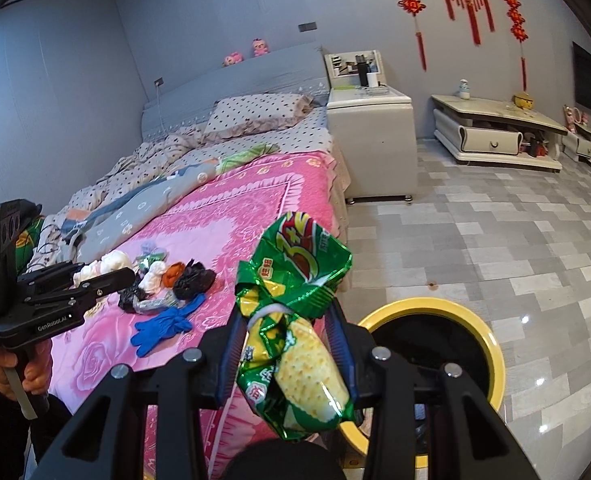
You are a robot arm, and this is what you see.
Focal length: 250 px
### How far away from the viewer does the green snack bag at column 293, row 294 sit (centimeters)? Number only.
10.8

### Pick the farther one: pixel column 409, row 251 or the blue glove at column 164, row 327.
pixel column 409, row 251

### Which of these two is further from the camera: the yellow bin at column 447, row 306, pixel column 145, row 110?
pixel column 145, row 110

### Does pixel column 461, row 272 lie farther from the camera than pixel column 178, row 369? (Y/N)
Y

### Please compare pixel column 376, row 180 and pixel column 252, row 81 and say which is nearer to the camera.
pixel column 376, row 180

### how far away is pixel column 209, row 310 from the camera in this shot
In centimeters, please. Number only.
39.2

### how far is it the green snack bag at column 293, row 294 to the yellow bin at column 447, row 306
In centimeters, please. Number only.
35.7

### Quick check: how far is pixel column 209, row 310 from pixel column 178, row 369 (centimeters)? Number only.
35.1

